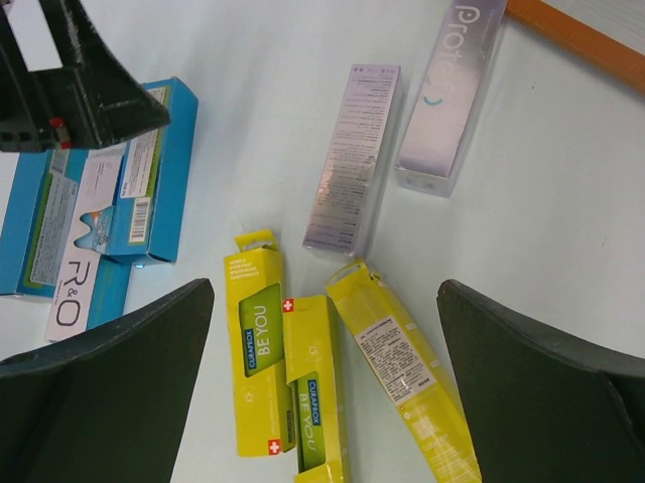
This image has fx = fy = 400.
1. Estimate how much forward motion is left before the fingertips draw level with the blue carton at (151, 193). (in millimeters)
186 millimeters
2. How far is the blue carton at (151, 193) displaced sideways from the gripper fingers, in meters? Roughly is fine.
Left by 0.16 meters
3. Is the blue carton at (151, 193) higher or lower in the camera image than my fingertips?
Higher
